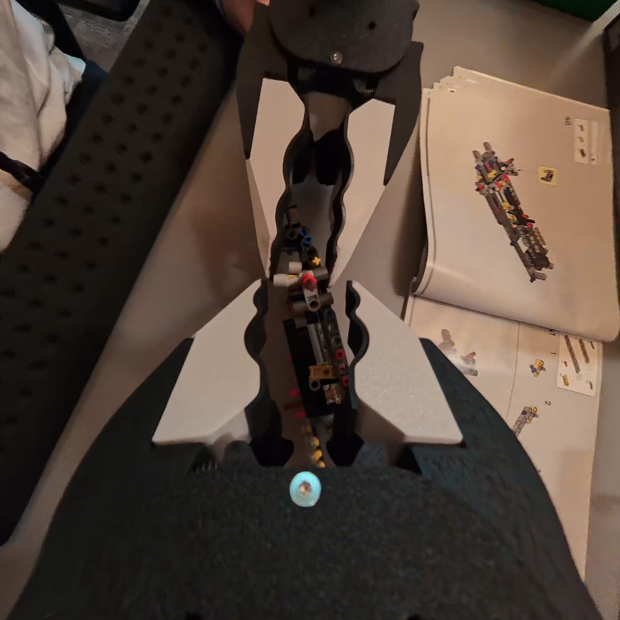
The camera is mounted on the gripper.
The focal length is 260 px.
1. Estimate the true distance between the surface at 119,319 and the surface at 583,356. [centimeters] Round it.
Estimated: 43 cm.
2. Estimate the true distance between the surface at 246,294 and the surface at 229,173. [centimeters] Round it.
Estimated: 20 cm.
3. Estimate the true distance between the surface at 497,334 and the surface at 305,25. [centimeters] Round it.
Estimated: 27 cm.
